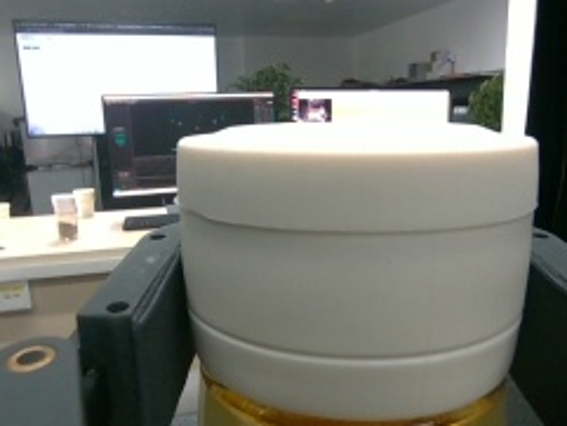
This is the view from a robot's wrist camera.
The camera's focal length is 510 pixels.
What's the depth of the point at <90, 60> in this frame in feet?
Answer: 11.5
Report the depth value at the point at <467, 370>. I need it in feet.
Answer: 0.2
Which one is closer to the lens, the point at <264, 151> or the point at <10, 8>, in this image?
Answer: point at <264, 151>
How far from the camera would you say the point at <64, 45> is in feet?
Answer: 11.4
